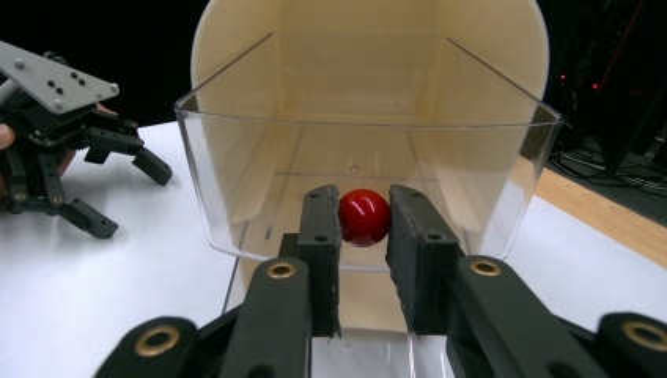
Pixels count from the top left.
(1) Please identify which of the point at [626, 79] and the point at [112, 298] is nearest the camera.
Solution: the point at [112, 298]
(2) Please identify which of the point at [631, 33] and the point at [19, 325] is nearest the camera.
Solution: the point at [19, 325]
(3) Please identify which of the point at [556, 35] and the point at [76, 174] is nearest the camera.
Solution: the point at [76, 174]
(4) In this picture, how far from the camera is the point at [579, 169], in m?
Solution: ~1.71 m
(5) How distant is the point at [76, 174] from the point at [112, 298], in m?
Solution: ~0.21 m
